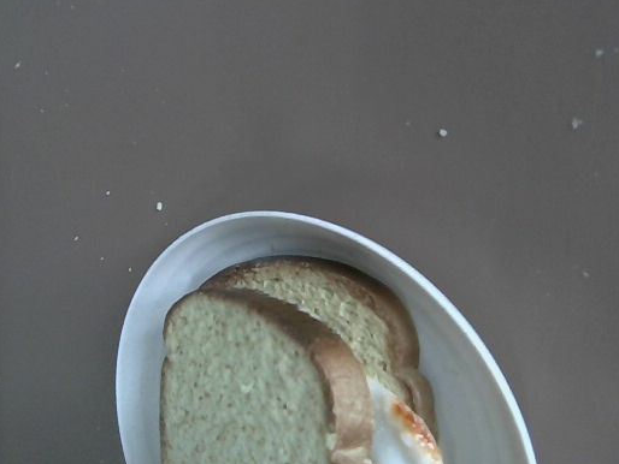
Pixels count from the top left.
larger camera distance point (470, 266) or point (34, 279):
Point (34, 279)
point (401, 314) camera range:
20.7 cm
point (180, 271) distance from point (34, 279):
15.2 cm
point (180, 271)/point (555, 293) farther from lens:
Point (180, 271)
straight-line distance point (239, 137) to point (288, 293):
7.8 cm
